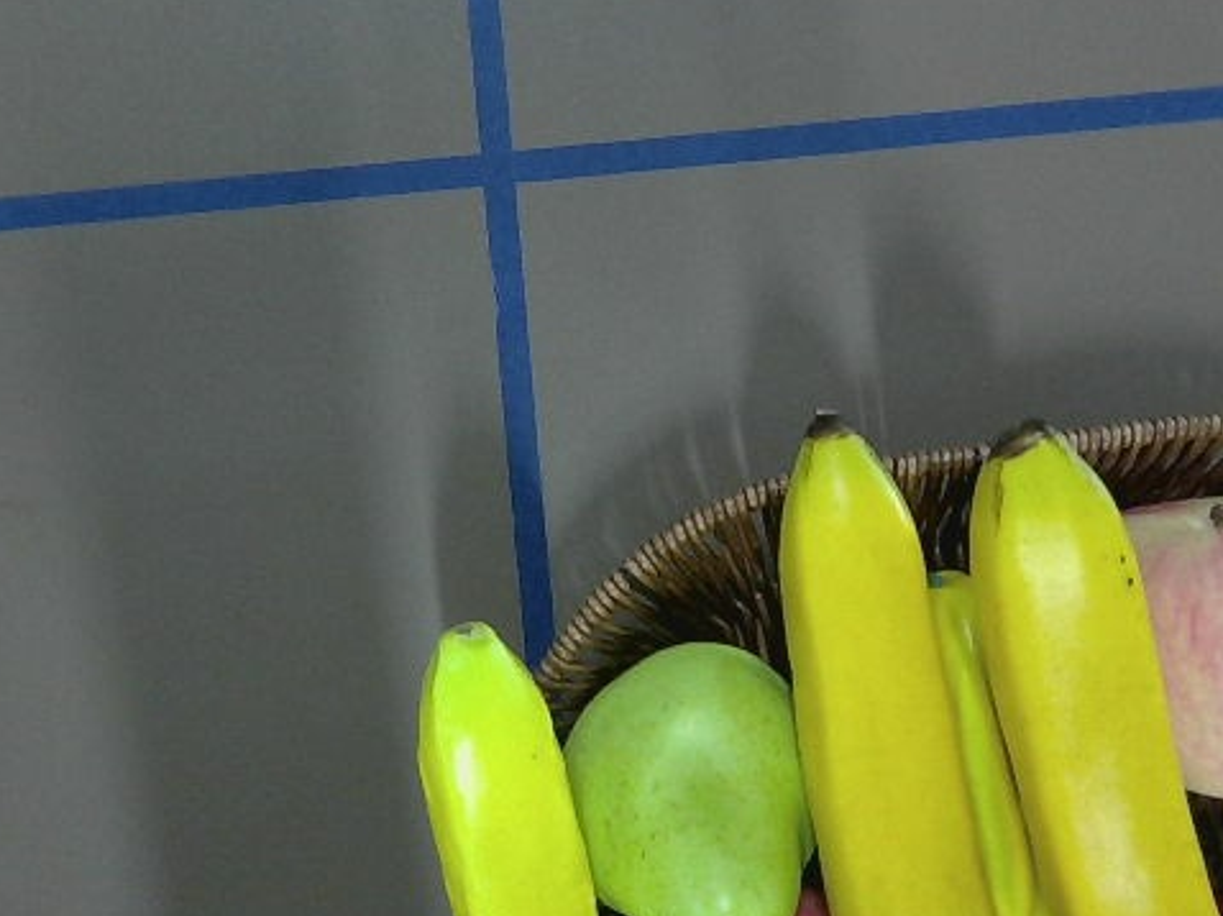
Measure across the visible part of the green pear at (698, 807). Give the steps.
Real size ≈ 5.7 cm
Edge pixels: (580, 826), (803, 792)
Apparent size = √((803 - 580)² + (826 - 792)²) = 226 px
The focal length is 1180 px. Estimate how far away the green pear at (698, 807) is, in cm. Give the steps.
Distance = focal length · real size / apparent size = 1180 · 5.7 / 226 = 29.8 cm
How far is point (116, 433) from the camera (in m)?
0.368
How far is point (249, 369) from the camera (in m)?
0.368
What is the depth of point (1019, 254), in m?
0.369
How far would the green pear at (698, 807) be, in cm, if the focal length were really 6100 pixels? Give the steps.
Distance = focal length · real size / apparent size = 6100 · 5.7 / 226 = 153.8 cm
